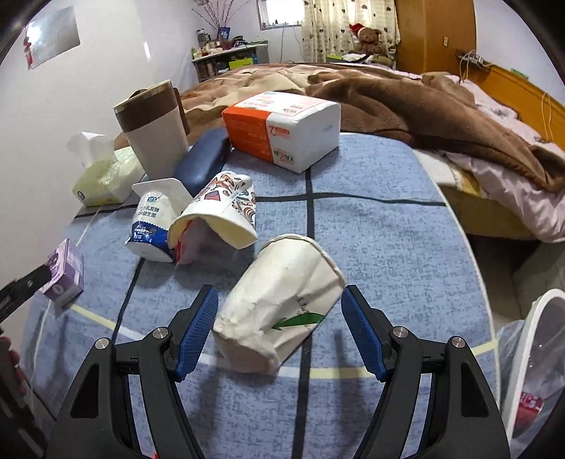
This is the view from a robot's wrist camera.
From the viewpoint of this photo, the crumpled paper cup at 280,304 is 4.5 in away.
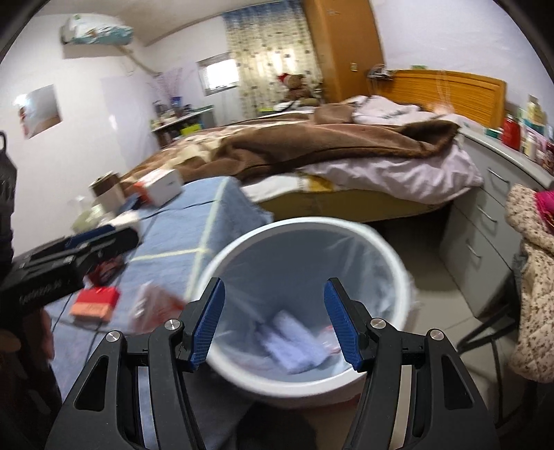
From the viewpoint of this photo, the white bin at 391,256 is 8.5 in away.
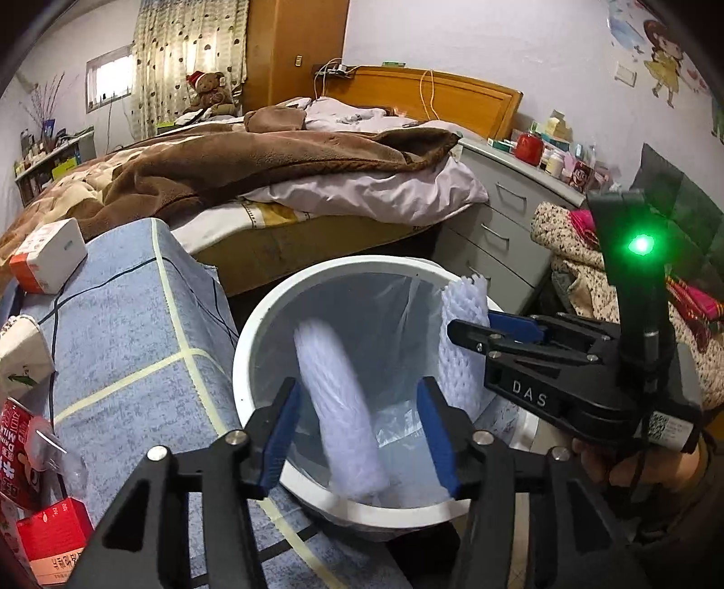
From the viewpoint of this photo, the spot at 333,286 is 10.5 in away.
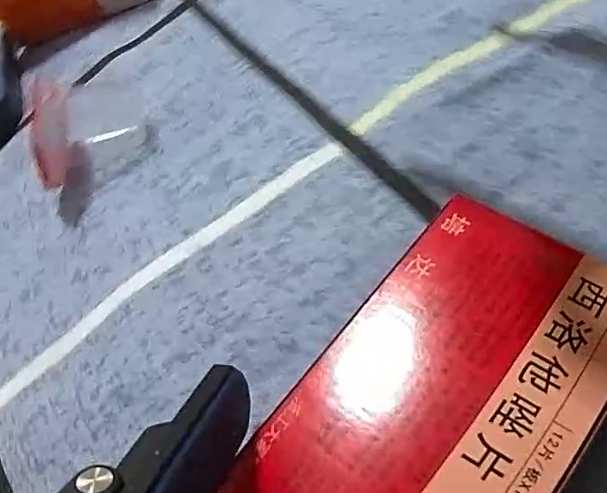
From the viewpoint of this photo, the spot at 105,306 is 6.6 in away.
